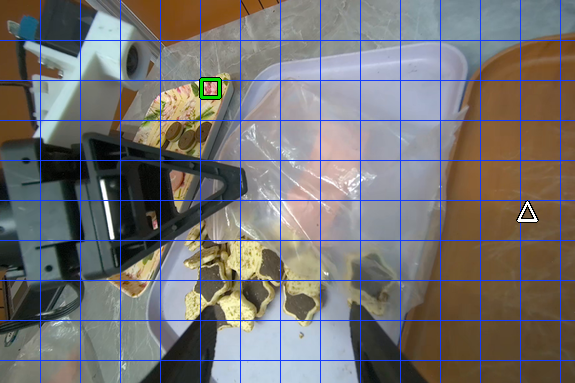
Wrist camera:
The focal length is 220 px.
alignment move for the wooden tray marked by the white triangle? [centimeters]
13.5 cm to the right, 2.4 cm up

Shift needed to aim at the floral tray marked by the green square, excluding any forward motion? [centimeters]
12.0 cm to the left, 6.8 cm up

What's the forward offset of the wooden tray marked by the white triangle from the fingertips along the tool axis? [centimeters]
4.3 cm

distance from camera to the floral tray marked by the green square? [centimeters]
35.2 cm

